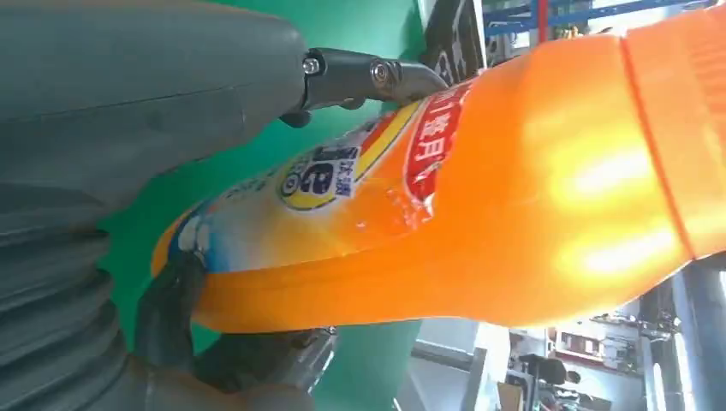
Query: is pixel (121, 280) more distant from the lens than pixel (246, 163)
Result: no
Query: How far away does pixel (421, 50) sit from the point where this was shot?
Result: approx. 30.0 inches
Query: Kindly provide the distance between pixel (421, 50) and pixel (121, 280).
Result: approx. 27.2 inches
